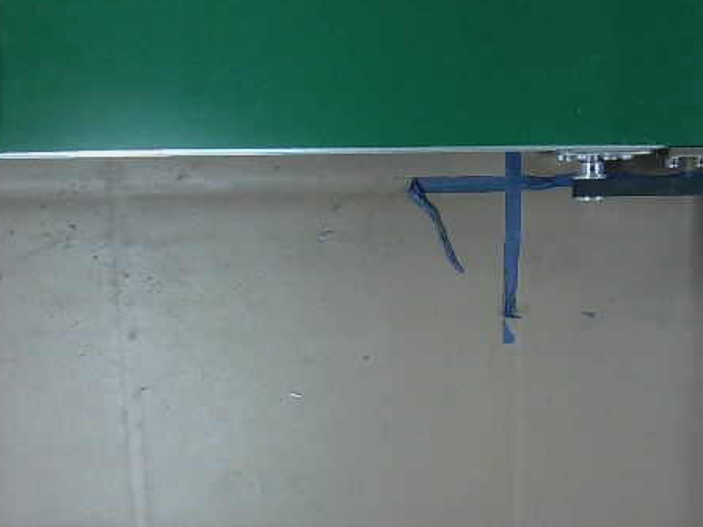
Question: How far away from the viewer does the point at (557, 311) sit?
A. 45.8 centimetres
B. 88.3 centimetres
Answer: A.

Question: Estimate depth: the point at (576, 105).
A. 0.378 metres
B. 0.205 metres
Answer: A.

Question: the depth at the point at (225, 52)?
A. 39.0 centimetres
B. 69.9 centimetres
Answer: A.

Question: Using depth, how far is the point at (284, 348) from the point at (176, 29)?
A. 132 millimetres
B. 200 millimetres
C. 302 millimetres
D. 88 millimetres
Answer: B.

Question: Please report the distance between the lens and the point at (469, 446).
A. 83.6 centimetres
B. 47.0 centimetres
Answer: B.

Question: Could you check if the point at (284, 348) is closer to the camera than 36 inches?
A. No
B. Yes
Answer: B.

